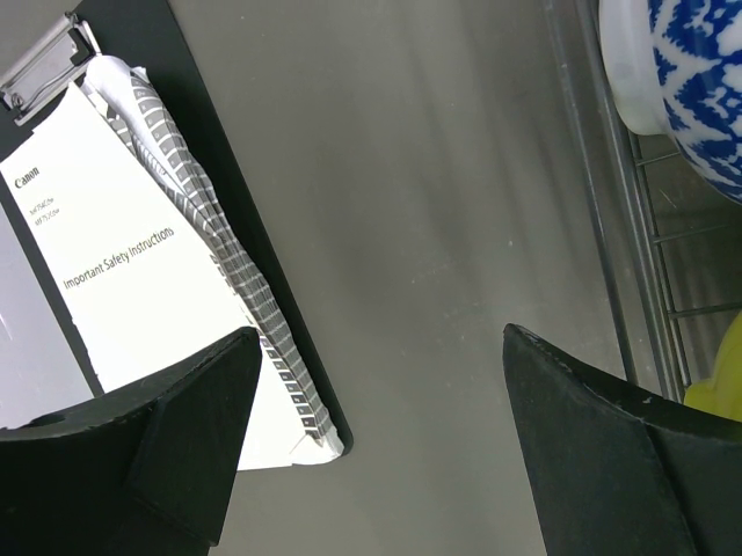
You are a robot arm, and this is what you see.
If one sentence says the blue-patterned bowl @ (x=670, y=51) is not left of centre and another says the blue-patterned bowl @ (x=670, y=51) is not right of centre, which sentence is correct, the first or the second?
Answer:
the first
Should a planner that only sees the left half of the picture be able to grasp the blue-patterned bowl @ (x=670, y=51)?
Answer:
no
